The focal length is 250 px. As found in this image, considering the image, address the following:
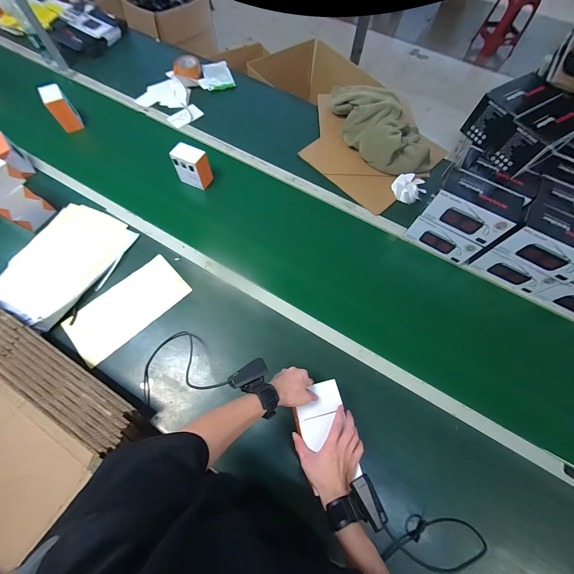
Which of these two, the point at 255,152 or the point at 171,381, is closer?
the point at 171,381

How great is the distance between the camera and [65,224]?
0.77 m

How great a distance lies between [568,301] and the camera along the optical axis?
0.73 metres

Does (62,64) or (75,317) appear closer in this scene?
(75,317)

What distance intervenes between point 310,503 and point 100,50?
178.3 cm

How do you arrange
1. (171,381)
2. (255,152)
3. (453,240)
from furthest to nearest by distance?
(255,152) → (453,240) → (171,381)

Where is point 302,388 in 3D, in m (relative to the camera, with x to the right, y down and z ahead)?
(0.029, 0.198, 0.491)

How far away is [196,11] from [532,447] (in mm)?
2735

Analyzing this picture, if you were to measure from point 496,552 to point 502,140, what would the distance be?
936mm

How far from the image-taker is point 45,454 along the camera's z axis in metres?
1.23

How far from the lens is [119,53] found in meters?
1.11

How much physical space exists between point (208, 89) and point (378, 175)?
0.80 metres

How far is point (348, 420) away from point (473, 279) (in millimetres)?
640

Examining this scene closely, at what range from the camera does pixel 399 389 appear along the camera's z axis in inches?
25.60

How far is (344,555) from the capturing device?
0.38m

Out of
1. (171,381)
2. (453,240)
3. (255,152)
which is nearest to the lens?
(171,381)

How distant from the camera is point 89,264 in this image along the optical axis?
738 millimetres

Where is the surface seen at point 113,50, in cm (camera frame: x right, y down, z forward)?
(-75.7, -103.1, 110.8)

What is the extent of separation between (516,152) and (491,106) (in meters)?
0.13

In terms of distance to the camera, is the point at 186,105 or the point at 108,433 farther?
the point at 186,105

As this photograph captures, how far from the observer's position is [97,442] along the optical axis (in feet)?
1.65

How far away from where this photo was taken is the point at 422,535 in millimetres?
521

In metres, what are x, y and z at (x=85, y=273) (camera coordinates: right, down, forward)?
(-0.581, -0.038, 0.724)
